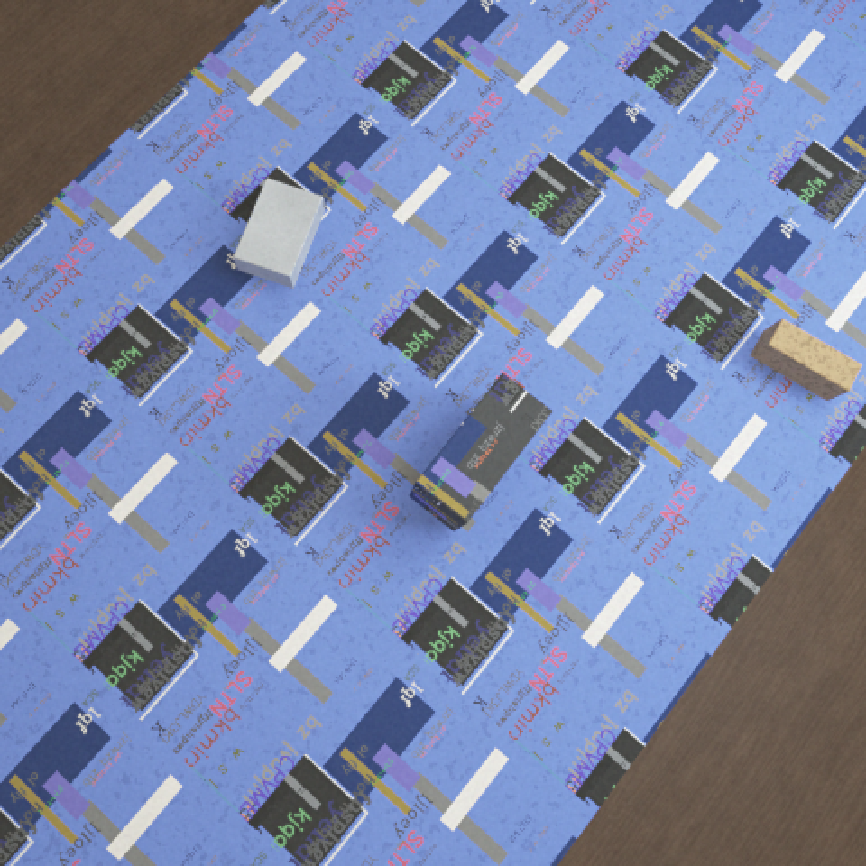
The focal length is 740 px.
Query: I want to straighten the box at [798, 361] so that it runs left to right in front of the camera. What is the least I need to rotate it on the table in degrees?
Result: 32
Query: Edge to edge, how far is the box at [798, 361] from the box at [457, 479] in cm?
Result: 18.0
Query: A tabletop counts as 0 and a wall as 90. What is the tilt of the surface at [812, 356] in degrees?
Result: 1
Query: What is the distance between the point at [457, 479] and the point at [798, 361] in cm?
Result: 27.2
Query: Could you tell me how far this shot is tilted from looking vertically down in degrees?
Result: 13
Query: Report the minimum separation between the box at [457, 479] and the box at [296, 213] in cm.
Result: 16.5
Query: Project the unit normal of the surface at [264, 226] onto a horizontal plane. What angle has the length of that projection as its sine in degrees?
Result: 0
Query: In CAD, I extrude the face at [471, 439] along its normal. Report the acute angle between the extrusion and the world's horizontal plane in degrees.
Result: 90
